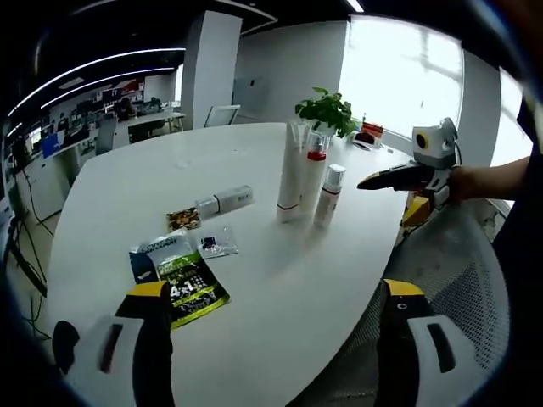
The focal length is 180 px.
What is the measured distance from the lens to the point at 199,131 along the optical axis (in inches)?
38.31

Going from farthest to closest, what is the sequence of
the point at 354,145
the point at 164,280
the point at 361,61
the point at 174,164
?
the point at 361,61 → the point at 354,145 → the point at 174,164 → the point at 164,280

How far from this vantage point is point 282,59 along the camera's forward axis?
8.028 feet

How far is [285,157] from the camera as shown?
276 mm

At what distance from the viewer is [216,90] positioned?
2.48 m

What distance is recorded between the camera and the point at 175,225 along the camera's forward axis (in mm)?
293

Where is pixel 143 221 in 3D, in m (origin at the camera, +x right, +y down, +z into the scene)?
(-0.265, 0.037, 0.289)

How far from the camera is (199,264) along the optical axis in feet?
0.77

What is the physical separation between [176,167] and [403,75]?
2728 mm

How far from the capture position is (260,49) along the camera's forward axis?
101.86 inches

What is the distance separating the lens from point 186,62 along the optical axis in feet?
6.84

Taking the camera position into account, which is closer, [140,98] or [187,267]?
[187,267]

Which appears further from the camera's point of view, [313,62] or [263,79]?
[263,79]

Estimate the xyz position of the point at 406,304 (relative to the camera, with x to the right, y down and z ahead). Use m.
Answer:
(0.070, 0.054, 0.065)

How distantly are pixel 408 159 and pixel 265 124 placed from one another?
4.212 feet

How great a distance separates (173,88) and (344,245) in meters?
6.90

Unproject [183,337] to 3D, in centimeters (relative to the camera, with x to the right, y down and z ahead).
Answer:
(-10.6, 15.5, 14.3)

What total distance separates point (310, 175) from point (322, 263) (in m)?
0.16

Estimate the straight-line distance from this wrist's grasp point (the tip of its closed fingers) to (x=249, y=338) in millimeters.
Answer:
113

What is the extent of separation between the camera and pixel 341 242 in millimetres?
312

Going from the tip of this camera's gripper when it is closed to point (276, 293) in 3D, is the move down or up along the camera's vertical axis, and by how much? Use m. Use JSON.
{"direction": "down", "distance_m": 0.070}

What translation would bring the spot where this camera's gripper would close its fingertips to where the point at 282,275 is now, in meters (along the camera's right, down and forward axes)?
(0.013, 0.054, 0.119)

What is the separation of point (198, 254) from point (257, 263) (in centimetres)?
9.1

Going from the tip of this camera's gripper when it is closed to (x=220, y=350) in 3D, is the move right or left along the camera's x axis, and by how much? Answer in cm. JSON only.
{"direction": "left", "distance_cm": 5.9}

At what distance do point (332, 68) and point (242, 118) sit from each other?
2.19 meters

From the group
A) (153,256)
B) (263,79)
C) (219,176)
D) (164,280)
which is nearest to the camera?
(164,280)
